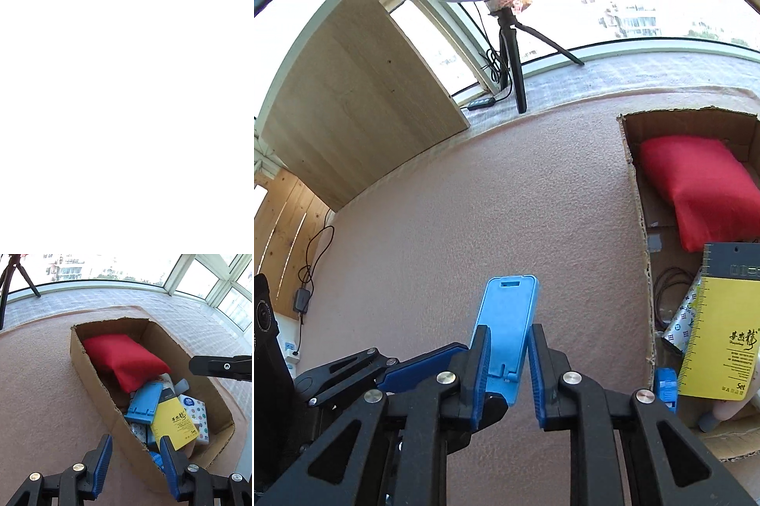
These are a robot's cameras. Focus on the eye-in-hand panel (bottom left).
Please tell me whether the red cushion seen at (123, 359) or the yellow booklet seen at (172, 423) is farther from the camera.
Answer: The red cushion.
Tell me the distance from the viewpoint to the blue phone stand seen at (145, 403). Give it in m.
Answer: Roughly 0.193m.
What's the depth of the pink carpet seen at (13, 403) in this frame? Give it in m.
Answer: Roughly 0.173m.
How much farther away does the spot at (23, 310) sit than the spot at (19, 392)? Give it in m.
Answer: Roughly 0.131m.
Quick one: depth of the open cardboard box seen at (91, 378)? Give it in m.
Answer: Roughly 0.182m.
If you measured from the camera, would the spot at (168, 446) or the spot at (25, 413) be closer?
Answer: The spot at (168, 446).
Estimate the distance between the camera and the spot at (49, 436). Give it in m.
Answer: Roughly 0.166m.
